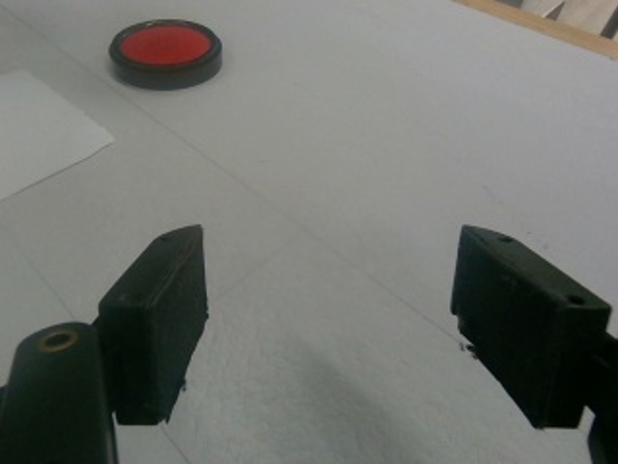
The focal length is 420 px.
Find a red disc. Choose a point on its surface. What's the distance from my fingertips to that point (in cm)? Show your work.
Where the fingertips would meet: at (326, 256), depth: about 11.2 cm
Red disc: at (165, 45), depth: about 26.2 cm
Ahead = object depth - fingertip depth = 26.2 - 11.2 = 15.0 cm
Right of the fingertips: about -8.9 cm
Down from the fingertips: about -12.3 cm
Distance = sqrt(ahead^2 + right^2 + down^2) = sqrt(15.0^2 + (-8.9)^2 + (-12.3)^2) = 21.3 cm
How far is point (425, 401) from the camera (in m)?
0.137
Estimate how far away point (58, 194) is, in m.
0.189
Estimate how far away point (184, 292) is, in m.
0.081
